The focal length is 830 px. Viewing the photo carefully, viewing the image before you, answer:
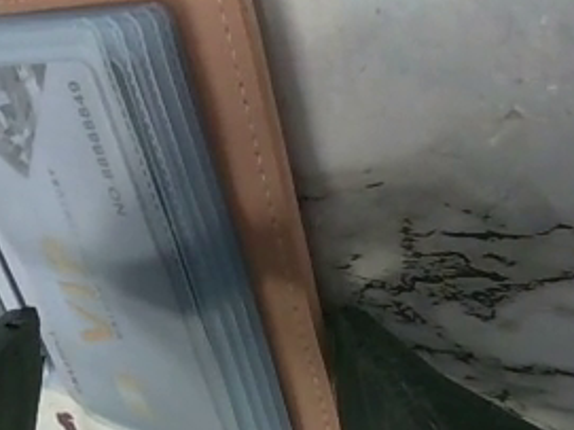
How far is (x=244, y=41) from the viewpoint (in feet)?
0.40

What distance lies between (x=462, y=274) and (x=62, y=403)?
0.14 m

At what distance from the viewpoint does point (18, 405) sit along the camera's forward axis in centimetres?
12.6

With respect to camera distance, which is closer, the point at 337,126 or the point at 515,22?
the point at 515,22

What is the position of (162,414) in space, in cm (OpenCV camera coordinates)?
(-2.6, 4.1, 16.9)

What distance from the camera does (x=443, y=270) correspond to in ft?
0.44

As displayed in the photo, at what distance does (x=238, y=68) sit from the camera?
12.6cm

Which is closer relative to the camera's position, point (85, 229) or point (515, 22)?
point (515, 22)

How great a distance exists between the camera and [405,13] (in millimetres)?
115

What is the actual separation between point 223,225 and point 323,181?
0.059ft

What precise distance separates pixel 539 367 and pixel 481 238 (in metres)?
0.02

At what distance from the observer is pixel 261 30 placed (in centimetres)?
12.8

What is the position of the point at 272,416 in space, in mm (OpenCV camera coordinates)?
(-3, 38, 157)

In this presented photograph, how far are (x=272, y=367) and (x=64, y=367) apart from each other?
5.8cm

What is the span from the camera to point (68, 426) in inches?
9.11

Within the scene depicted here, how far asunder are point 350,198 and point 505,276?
0.03 meters

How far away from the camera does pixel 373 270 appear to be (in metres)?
0.14

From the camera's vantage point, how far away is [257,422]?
15.6 cm

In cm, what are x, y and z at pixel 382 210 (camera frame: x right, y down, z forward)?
(1.5, -0.1, 13.5)

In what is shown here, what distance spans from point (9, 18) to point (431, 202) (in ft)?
0.27

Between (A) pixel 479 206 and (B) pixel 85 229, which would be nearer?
(A) pixel 479 206
